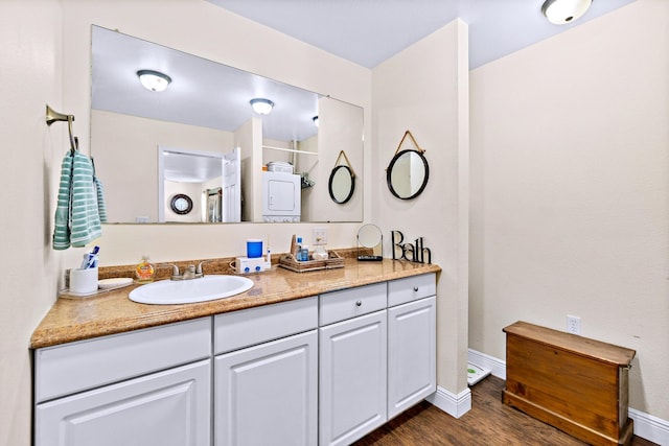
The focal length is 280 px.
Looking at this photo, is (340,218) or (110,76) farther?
(340,218)

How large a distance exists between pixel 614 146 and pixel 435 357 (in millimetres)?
1632

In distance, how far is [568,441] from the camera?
4.99ft

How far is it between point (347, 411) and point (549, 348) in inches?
48.8

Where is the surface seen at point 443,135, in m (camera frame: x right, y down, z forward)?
(0.69, -0.56, 1.80)

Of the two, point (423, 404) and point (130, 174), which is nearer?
point (130, 174)

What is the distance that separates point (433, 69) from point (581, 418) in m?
2.19

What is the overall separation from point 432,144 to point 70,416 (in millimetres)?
2044

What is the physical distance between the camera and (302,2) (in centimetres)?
161

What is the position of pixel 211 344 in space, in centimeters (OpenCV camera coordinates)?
(-44, 43, 101)

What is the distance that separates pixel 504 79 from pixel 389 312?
193 cm

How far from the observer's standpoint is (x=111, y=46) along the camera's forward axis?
134 cm

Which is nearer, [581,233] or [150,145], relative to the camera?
[150,145]

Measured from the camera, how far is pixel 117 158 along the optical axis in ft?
4.41

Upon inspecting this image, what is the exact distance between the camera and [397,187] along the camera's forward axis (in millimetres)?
2090

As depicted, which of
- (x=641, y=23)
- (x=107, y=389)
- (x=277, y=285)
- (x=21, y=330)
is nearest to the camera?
(x=21, y=330)

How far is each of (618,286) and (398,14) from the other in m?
2.04

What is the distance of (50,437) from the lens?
2.52ft

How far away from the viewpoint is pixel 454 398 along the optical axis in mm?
1725

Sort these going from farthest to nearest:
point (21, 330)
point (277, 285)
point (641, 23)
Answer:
point (641, 23) > point (277, 285) > point (21, 330)

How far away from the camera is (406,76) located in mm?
2031

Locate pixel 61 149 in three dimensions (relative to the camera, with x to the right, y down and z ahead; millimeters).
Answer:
(-1072, -287, 1113)

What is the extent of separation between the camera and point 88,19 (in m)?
1.29
